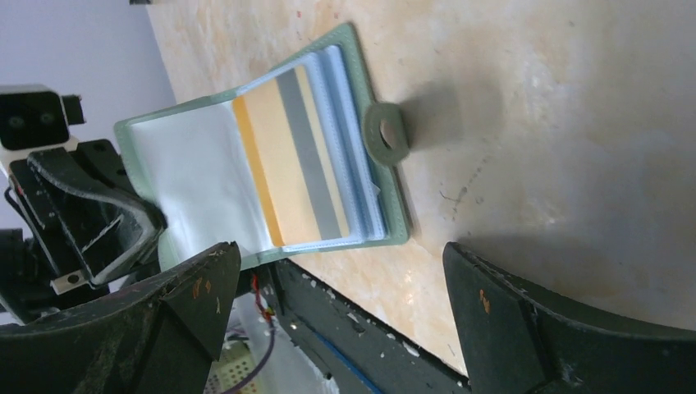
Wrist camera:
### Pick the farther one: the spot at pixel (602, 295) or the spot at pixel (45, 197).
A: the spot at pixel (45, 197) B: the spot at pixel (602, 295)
A: the spot at pixel (45, 197)

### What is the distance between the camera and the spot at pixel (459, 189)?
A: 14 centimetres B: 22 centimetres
A: 14 centimetres

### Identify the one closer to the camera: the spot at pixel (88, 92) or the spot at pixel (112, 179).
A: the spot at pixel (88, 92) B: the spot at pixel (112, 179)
B: the spot at pixel (112, 179)

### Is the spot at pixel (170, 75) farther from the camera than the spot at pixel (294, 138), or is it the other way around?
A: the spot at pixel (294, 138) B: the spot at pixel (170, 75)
B: the spot at pixel (170, 75)

